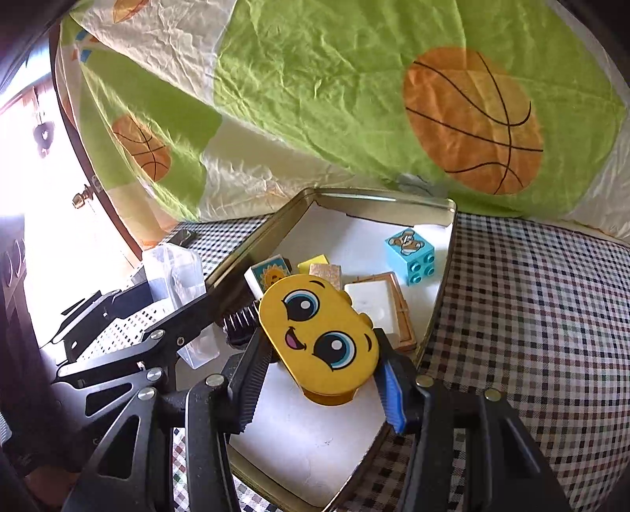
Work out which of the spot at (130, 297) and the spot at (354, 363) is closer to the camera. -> the spot at (354, 363)
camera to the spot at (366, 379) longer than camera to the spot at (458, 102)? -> no
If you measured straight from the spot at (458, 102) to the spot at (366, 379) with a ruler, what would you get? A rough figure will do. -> roughly 9 inches
